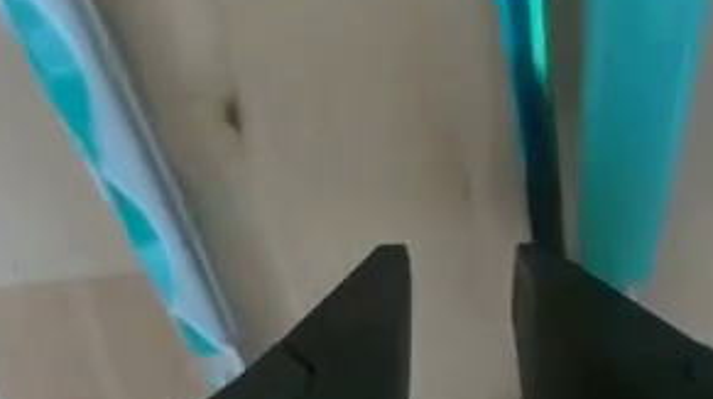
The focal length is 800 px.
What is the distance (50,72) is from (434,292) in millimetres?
66

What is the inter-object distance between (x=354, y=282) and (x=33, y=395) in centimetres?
8.5

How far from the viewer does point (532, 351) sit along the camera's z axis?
95mm

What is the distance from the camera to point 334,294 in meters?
0.088

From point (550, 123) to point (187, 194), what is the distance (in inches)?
2.26

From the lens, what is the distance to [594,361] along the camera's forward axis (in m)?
0.074

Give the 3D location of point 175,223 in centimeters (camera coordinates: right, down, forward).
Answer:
(-2.8, 0.4, 12.3)

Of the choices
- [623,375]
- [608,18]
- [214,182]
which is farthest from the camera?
[214,182]

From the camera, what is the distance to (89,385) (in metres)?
0.145

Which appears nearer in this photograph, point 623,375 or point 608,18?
point 623,375

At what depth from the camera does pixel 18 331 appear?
0.470 feet

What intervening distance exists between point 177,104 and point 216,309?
0.034m

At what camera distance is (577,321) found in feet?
0.265

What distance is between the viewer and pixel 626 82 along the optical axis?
0.341 feet

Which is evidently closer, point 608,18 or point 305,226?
point 608,18

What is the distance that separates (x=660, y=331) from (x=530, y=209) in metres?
0.043

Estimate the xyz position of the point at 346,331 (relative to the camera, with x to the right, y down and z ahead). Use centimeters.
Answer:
(-0.1, 1.3, 7.8)

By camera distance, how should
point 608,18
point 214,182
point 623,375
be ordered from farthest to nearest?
point 214,182 > point 608,18 > point 623,375

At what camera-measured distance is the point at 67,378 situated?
14.6 cm

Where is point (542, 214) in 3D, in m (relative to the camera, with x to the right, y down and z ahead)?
(0.028, 0.002, 0.117)

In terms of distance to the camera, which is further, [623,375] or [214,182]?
[214,182]

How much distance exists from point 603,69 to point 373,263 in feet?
0.132

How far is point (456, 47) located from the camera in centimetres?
11.2
